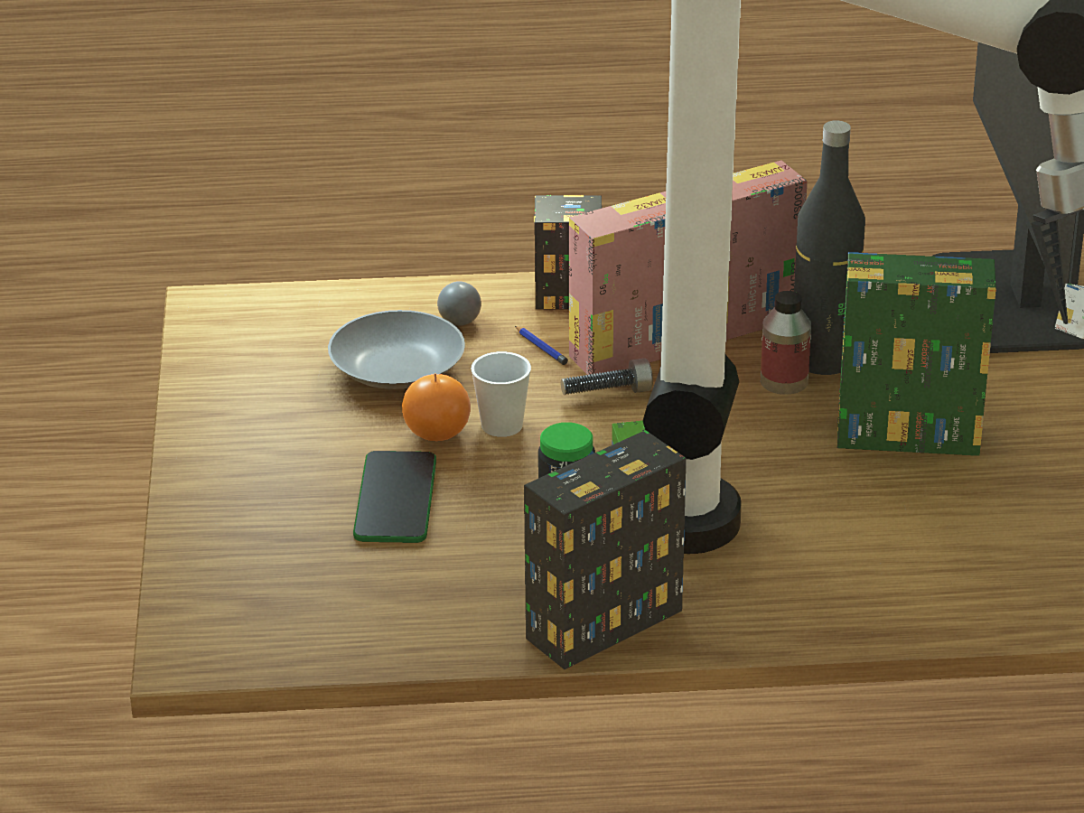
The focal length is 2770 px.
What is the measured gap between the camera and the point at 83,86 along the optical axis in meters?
5.21

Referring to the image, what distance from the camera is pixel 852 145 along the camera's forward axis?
16.399ft

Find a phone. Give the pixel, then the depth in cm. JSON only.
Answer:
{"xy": [395, 497], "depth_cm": 298.0}

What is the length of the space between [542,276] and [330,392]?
30.4cm

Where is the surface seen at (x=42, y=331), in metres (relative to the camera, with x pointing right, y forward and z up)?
(-0.810, 4.490, 0.121)

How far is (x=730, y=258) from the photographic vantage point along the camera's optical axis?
3.19 metres

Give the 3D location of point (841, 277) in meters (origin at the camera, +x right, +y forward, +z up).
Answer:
(0.337, 3.119, 0.145)

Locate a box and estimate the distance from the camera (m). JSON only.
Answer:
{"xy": [603, 548], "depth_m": 2.700}

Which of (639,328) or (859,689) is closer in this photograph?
(639,328)

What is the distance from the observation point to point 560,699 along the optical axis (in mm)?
3709

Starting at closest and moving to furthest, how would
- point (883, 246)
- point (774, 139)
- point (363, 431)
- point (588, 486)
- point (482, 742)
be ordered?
1. point (588, 486)
2. point (363, 431)
3. point (482, 742)
4. point (883, 246)
5. point (774, 139)

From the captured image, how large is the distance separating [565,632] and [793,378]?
0.56 m

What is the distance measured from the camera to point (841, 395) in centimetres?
302.6

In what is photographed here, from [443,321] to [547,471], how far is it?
40.5cm

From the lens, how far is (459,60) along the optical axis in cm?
529.6

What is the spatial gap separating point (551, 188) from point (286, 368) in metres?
1.73

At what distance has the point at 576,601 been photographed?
2710 mm

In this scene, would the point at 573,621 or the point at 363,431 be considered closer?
the point at 573,621

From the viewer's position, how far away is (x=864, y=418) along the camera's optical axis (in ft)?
9.97
